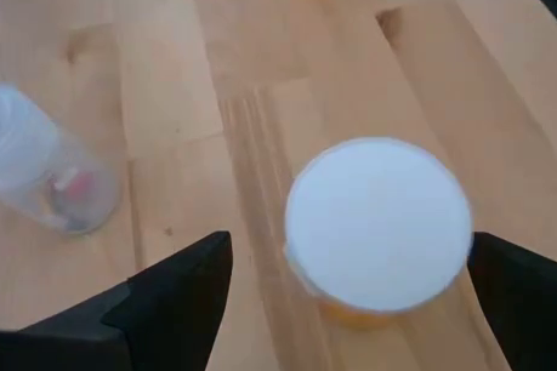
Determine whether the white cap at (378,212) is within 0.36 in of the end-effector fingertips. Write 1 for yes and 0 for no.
0
